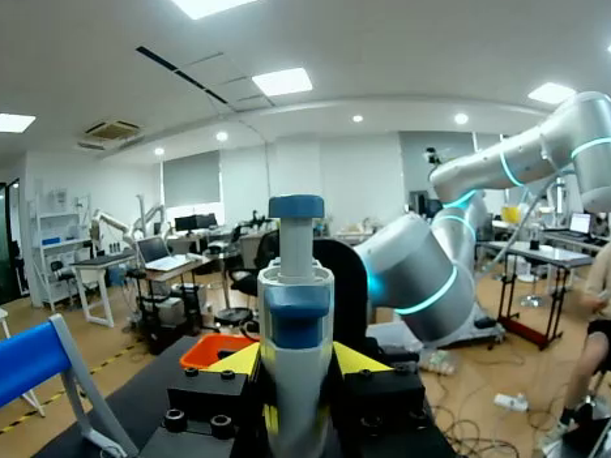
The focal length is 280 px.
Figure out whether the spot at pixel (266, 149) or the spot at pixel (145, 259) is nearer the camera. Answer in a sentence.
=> Of the spot at pixel (145, 259) and the spot at pixel (266, 149), nearest the camera position is the spot at pixel (145, 259).
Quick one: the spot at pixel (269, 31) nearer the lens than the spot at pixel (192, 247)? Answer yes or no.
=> yes
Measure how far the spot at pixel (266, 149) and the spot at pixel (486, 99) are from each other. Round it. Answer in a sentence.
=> The estimated distance from the spot at pixel (486, 99) to the spot at pixel (266, 149) is 14 feet.
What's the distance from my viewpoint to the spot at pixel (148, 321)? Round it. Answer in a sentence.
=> By my estimate, the spot at pixel (148, 321) is 7 feet from the camera.
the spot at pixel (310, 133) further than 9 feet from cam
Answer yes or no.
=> yes
